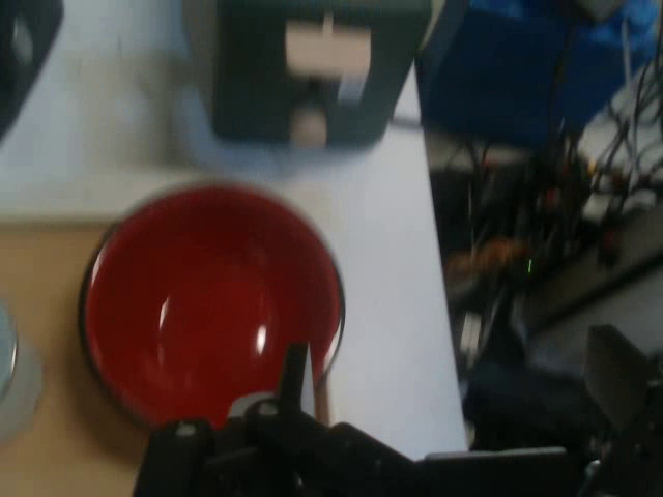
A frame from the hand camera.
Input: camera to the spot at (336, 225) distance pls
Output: 0.484 metres
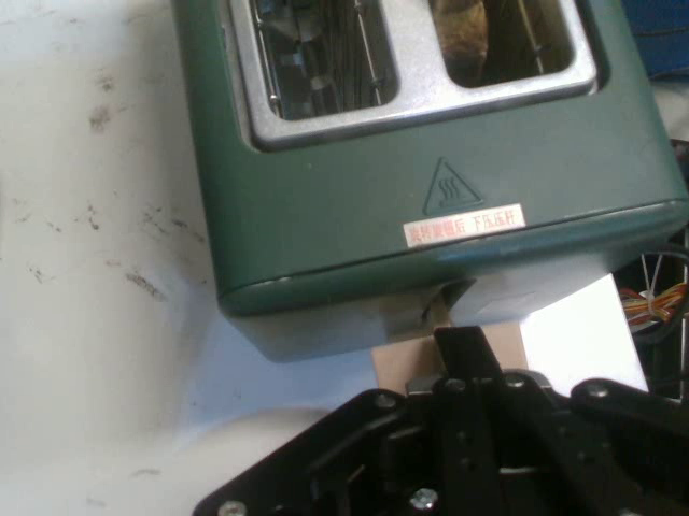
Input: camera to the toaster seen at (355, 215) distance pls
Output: 0.164 metres
